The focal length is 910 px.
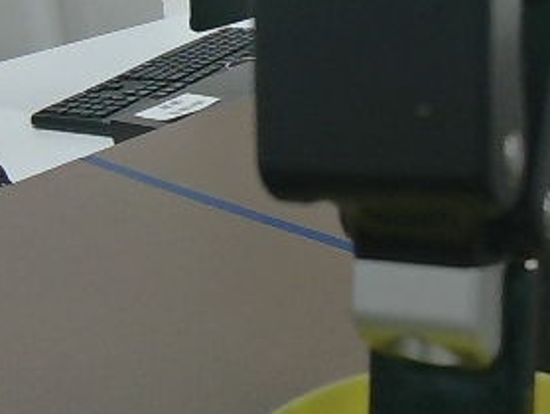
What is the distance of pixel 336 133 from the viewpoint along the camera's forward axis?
104 millimetres

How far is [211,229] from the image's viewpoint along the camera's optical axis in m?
0.597

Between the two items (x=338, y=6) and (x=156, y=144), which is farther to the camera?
(x=156, y=144)

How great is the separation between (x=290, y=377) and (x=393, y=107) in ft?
1.160

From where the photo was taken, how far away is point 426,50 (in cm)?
9.7

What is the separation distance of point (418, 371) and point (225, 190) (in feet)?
1.735

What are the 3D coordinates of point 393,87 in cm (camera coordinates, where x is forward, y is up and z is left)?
(10.0, 1.3, -1.3)

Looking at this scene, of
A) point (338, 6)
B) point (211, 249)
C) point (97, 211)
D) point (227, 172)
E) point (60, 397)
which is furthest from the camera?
point (227, 172)

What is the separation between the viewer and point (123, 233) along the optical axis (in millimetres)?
603

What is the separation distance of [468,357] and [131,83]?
1068 millimetres

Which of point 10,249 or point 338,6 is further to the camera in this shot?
point 10,249

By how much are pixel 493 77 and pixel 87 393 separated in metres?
0.382

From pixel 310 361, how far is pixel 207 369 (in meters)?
0.050

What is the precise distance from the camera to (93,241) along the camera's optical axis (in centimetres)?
59.7

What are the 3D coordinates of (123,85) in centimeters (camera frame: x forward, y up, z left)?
(115.3, 15.0, 18.6)

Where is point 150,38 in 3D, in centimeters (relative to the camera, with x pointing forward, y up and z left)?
(141.7, 25.8, 18.8)

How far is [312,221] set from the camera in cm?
59.3

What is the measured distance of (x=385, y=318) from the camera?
0.389 ft

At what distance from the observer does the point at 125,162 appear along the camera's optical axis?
0.718 metres

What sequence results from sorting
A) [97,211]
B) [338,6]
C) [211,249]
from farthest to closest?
[97,211], [211,249], [338,6]

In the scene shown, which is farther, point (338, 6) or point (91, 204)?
point (91, 204)

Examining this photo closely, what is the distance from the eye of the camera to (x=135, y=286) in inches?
21.22
